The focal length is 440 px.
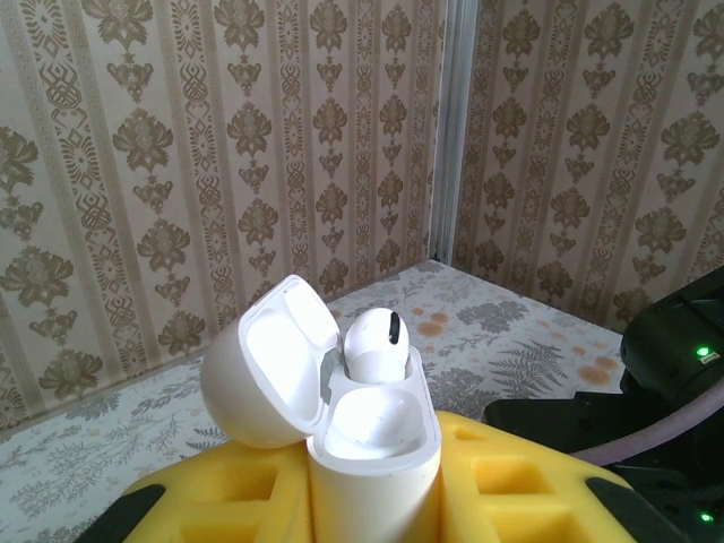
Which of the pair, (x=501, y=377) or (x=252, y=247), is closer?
(x=501, y=377)

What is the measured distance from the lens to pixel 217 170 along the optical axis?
1.964 ft

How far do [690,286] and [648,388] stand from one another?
0.055 meters

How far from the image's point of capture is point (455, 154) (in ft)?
2.902

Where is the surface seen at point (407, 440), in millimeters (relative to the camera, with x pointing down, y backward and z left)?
(26, -68, -7)

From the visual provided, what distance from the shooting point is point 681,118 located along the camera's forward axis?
0.606m

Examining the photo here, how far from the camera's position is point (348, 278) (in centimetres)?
84.5

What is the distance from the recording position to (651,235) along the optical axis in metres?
0.674

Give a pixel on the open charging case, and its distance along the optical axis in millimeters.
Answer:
(373,453), 66 millimeters

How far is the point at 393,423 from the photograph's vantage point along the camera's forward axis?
0.072 m

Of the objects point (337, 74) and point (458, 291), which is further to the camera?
point (458, 291)

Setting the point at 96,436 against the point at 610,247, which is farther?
the point at 610,247

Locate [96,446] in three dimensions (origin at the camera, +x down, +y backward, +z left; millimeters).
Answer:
(190, -476, 294)

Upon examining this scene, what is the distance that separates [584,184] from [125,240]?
696mm

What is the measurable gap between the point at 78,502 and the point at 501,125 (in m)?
0.817

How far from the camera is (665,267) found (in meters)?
0.672

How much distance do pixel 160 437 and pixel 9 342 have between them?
8.06 inches

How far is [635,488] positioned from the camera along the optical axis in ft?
0.675
